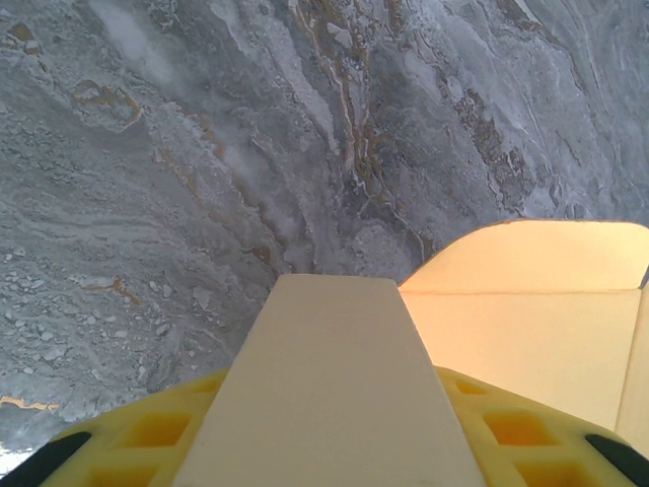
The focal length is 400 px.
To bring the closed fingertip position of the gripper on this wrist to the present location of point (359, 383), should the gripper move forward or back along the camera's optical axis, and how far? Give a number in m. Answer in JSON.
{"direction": "back", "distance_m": 0.023}

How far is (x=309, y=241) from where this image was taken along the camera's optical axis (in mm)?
206

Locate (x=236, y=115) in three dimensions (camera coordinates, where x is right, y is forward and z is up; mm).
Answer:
(-40, 173, 56)

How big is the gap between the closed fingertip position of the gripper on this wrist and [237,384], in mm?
32

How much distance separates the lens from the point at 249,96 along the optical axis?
175 mm

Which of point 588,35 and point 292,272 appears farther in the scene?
point 588,35

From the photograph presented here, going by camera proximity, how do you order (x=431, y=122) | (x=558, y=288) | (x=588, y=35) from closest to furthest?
1. (x=558, y=288)
2. (x=431, y=122)
3. (x=588, y=35)

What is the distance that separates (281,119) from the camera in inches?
7.31

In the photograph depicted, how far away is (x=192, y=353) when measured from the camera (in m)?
0.178

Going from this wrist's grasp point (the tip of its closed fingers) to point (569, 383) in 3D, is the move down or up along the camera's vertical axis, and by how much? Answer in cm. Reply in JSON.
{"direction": "down", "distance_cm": 2.1}

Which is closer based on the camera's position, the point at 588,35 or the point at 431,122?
the point at 431,122

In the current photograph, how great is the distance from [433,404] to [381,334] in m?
0.023

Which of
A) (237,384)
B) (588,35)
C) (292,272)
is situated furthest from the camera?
(588,35)

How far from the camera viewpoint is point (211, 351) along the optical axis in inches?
7.23

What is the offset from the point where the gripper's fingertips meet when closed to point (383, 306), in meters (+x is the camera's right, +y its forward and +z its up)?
(0.012, 0.007, 0.019)

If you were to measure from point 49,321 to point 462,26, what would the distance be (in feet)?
0.887

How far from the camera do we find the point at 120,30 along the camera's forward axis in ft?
0.468

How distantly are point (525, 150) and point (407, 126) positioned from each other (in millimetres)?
137

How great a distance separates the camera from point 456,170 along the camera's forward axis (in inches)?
10.53

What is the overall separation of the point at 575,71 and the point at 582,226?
29.3 cm

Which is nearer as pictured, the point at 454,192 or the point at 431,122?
the point at 431,122

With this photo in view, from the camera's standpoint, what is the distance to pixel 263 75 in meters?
0.177

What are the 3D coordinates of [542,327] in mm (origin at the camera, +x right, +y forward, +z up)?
(81, 151, -32)

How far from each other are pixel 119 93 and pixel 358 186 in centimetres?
12.2

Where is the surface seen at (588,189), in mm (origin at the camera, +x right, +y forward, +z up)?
(260, 395, 55)

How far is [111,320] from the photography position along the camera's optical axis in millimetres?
156

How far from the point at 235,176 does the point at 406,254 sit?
0.400ft
